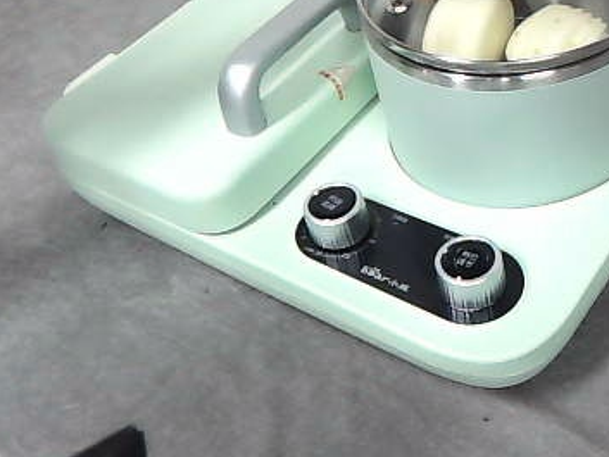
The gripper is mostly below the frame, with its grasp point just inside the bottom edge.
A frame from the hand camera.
Determine the axial distance between the fingertips and the buns at (470, 26). I need it in cm. Answer in JSON.
=> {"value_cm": 32.8}
Lateral shift needed to align the end effector with the buns at (470, 26) in cm? Answer in JSON. Positive means right.
=> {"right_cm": 3.1}
Gripper-frame vertical error to the buns at (470, 26) in cm? Answer in JSON. Count up as positive.
=> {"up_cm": 4.0}
